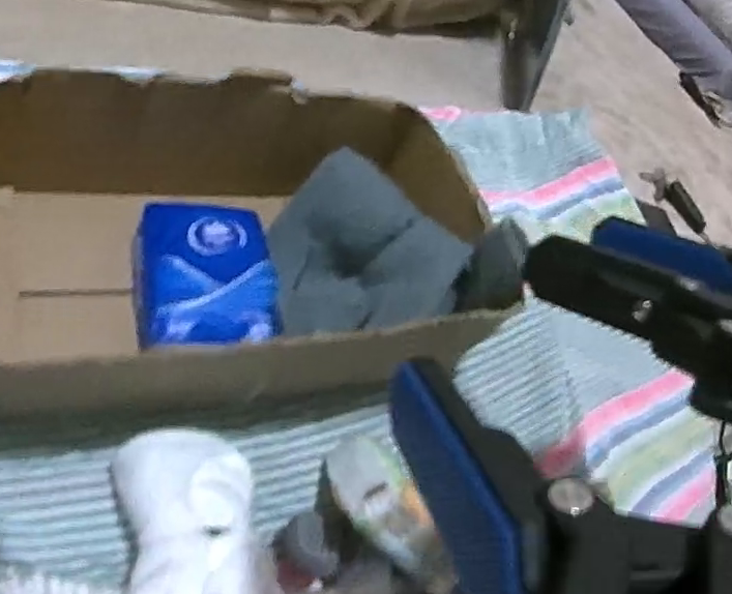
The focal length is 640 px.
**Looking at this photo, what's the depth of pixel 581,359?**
Approx. 395 millimeters

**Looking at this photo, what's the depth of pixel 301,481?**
Approx. 251 millimeters

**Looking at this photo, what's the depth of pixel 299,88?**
Approx. 277 millimeters

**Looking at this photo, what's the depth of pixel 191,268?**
Approx. 249 millimeters

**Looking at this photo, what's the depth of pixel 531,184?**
Approx. 493 millimeters

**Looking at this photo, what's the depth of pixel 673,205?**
Approx. 675 millimeters

